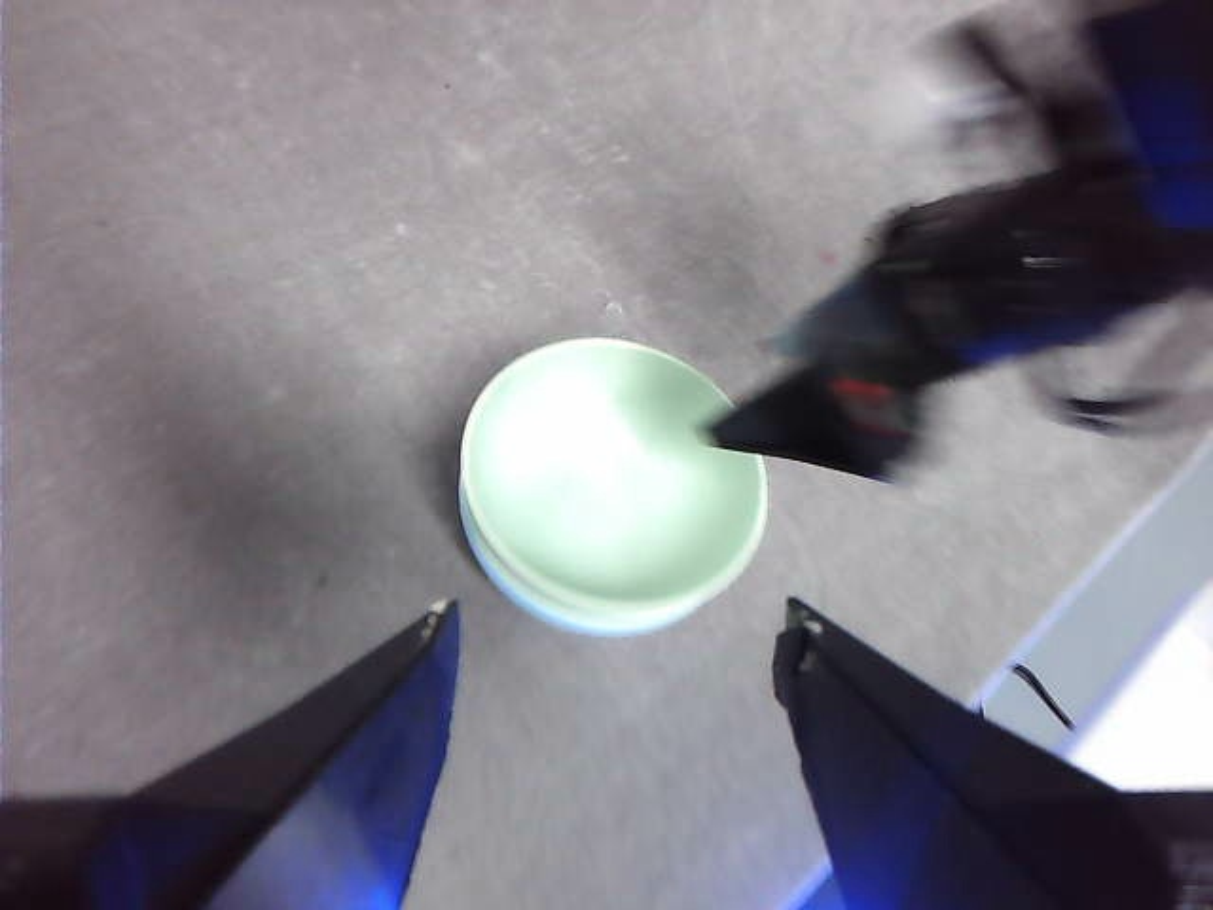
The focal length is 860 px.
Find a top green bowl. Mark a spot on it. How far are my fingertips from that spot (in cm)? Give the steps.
Where the fingertips would meet: pixel (620, 630), depth ≈ 13.3 cm
Top green bowl: pixel (599, 497), depth ≈ 44.0 cm
Forward = object depth - fingertip depth = 44.0 - 13.3 = 30.7 cm
Right of the fingertips ≈ -1.1 cm
Down from the fingertips ≈ -0.6 cm
Straight-line distance = √(forward² + right² + down²) = √(30.7² + (-1.1)² + (-0.6)²) = 30.7 cm
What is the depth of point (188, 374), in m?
0.447
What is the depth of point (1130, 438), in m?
0.572
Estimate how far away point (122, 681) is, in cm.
37.8
